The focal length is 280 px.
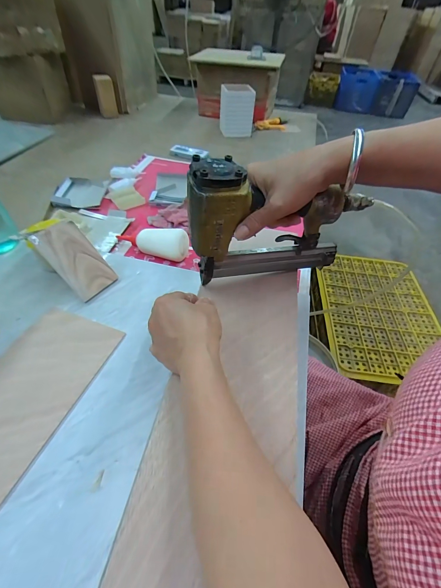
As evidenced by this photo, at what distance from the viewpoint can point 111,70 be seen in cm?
115.6

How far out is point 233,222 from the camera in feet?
1.034

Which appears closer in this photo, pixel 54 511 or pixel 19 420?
pixel 54 511

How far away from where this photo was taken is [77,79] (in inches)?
43.82

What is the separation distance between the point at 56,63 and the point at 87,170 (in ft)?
1.883

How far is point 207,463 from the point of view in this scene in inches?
7.43

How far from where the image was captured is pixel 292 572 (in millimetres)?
141

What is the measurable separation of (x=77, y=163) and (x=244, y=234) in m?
0.795

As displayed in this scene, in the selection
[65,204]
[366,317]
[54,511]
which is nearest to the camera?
[54,511]

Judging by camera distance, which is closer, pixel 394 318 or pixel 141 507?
pixel 141 507

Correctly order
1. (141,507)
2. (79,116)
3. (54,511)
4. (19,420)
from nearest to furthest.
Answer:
(141,507), (54,511), (19,420), (79,116)

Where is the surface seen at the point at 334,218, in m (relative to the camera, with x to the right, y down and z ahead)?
(0.145, -0.096, 0.356)

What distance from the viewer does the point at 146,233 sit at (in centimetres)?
57.3

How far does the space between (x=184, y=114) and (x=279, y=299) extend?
116.3 cm

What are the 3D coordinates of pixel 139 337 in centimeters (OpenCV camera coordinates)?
(-12.6, 6.8, 43.5)

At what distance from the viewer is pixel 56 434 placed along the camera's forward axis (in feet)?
1.099

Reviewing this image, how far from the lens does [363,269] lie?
1177mm

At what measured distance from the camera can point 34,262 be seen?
543mm

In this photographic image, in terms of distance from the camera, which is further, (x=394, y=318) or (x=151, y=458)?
(x=394, y=318)

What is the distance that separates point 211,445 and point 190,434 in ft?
0.058

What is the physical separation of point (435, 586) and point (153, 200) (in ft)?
2.482

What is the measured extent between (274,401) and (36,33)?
1.357m

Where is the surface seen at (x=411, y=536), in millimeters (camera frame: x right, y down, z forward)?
(103, 131, 151)
